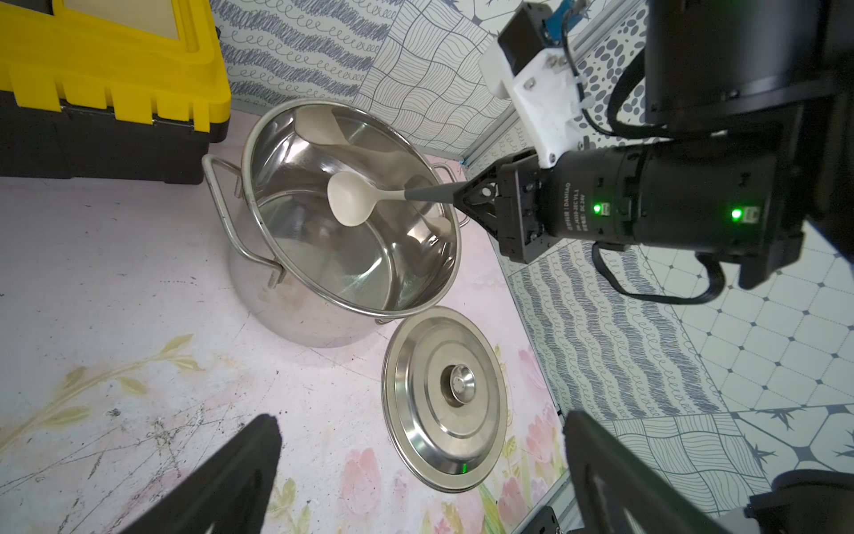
> The round steel lid at (443,381) left of the gripper?
No
> How far forward, along the gripper's axis, is the spoon at (354,197) from the tips of the jaws, in cm? Number only.
37
> Which way, and how far, should the hand shift sideways to be centered on the spoon at (354,197), in cm? Number only. Positive means left.
10
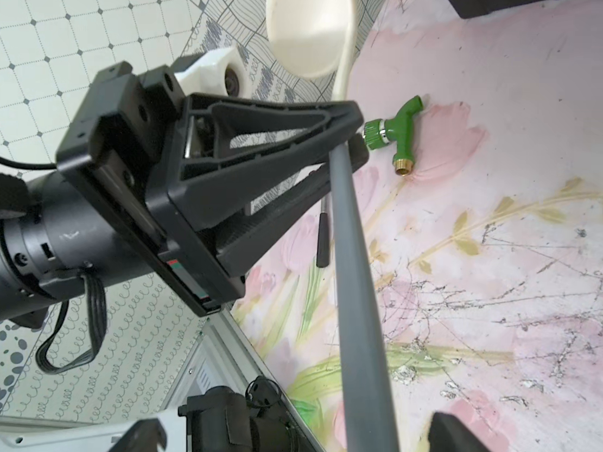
> The spoon at (312,14) left of the gripper?
No
> How far forward, along the gripper's axis, is the spoon at (312,14) from the tips of the jaws, in cm? Number only.
20
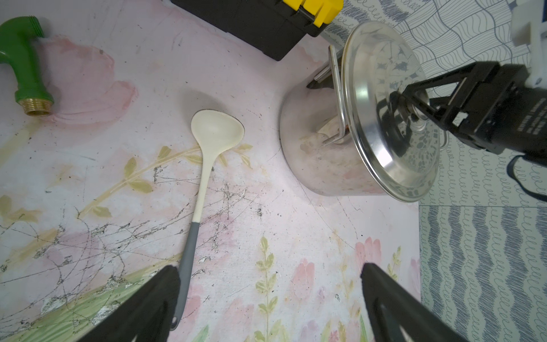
> The spoon at (217,130) left of the gripper?
Yes
> How far forward, along the gripper's axis, is the lid at (396,137) from the tips of the jaws, in cm? Number only.
19
